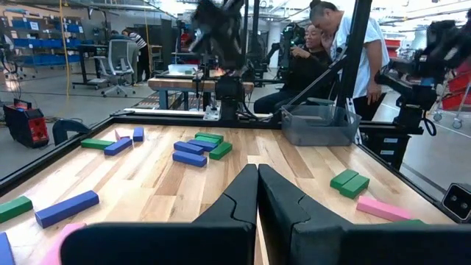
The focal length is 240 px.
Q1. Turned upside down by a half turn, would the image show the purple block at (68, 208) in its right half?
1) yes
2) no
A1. 1) yes

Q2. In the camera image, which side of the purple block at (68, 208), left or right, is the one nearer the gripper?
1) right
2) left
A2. 1) right

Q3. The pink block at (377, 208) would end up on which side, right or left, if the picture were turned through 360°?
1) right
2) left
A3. 1) right

